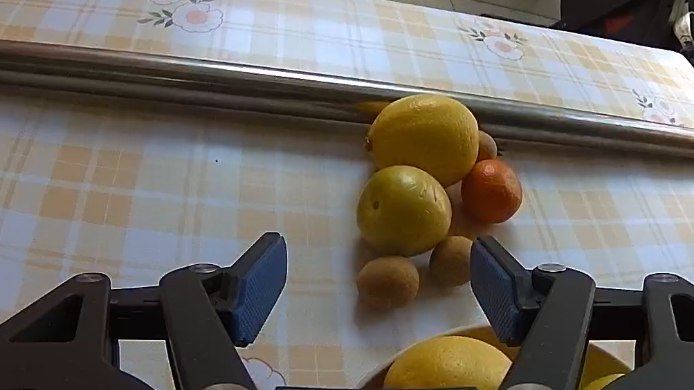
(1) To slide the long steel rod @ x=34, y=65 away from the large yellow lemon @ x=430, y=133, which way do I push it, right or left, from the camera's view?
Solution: Left.
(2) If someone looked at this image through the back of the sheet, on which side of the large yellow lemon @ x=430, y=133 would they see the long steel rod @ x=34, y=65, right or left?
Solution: Right.
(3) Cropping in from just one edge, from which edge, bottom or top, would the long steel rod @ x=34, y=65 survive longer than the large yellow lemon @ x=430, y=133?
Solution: Bottom.
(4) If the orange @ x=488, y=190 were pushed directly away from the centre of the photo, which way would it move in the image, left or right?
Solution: Right.
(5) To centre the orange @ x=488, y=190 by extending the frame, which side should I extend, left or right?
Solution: Right.
